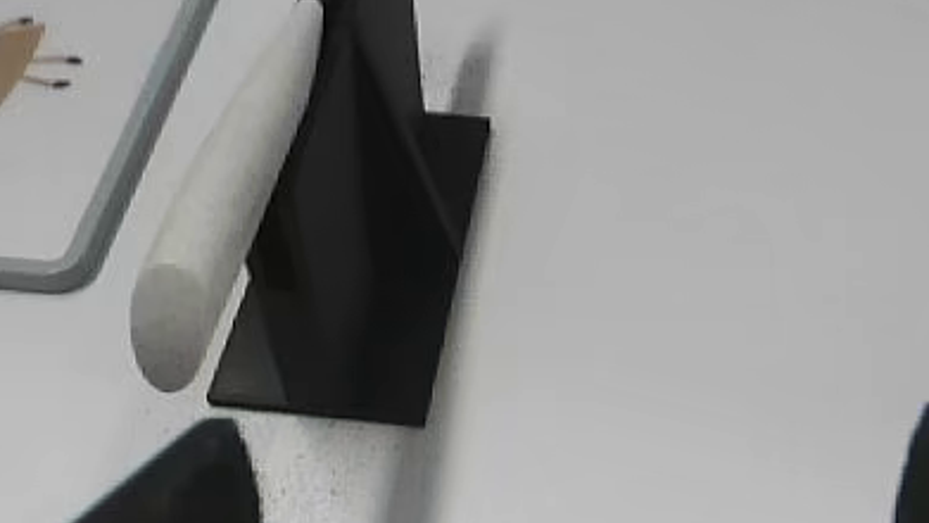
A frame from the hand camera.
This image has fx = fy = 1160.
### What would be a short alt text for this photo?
Wrist-camera view of objects on a white surface

### my fingertips and the stand seen at (369, 248), less than 50 cm apart? Yes or no?
yes

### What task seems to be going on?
Possibly reaching for an object on the table

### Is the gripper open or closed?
The gripper is open, with its two fingers wide apart.

